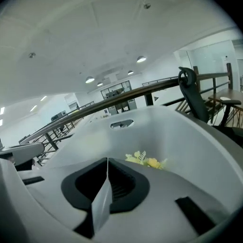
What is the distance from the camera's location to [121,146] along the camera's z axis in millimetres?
238

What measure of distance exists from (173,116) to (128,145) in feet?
0.519

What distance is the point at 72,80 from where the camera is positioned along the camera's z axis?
3.266 meters

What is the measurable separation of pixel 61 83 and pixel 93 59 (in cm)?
212.3

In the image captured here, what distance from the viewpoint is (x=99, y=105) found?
1.923ft

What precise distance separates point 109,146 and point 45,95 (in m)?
3.483

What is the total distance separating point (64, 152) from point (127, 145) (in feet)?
0.617

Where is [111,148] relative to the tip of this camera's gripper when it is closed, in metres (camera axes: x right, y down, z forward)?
(-0.008, 0.041, 0.134)

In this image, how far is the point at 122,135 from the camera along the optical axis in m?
0.237

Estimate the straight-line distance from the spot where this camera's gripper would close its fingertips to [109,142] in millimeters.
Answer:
137

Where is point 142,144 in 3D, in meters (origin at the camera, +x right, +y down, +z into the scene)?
(0.070, 0.072, 0.225)

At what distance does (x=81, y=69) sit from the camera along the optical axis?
3.111 m

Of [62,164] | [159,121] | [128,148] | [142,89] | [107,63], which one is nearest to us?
[62,164]

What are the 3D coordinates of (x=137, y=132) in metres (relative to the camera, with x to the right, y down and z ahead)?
(0.051, 0.035, 0.227)

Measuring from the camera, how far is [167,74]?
3490 millimetres

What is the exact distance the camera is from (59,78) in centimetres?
229.8

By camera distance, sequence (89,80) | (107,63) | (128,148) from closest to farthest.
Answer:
1. (128,148)
2. (89,80)
3. (107,63)

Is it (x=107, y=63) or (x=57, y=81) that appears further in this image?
(x=107, y=63)

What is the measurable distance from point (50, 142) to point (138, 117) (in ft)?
4.109

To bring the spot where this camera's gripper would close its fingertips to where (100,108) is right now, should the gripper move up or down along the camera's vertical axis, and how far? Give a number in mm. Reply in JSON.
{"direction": "up", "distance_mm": 167}

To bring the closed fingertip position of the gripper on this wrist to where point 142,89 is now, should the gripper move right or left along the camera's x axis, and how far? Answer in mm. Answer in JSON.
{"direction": "right", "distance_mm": 206}

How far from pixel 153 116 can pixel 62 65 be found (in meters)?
4.124

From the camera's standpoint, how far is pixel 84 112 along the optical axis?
0.594m

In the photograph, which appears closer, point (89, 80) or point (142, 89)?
point (142, 89)

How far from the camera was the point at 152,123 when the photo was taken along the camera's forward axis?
0.204 meters

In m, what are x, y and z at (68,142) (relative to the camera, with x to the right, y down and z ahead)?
(-0.141, 0.057, 0.155)

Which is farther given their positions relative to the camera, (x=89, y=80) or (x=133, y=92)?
(x=89, y=80)
